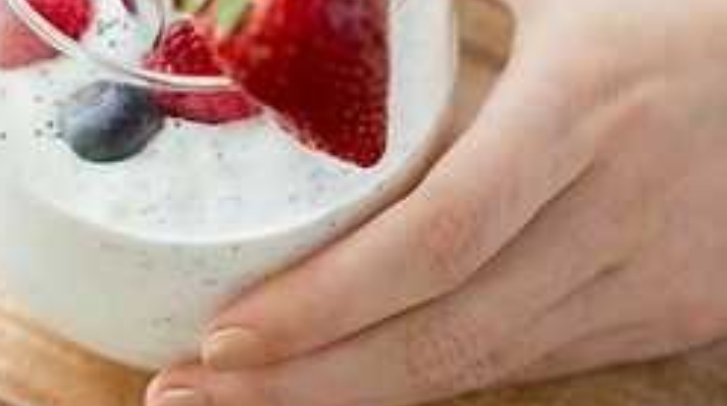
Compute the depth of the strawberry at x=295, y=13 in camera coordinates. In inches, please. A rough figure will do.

Estimated at 19 inches.

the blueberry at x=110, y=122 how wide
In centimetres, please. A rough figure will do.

About 2 centimetres, judging by the image.

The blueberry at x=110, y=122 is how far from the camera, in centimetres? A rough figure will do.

53 centimetres.

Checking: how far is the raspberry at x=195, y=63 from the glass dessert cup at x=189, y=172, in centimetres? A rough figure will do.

Approximately 2 centimetres.

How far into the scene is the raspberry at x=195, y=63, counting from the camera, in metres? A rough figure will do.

About 0.53 metres.

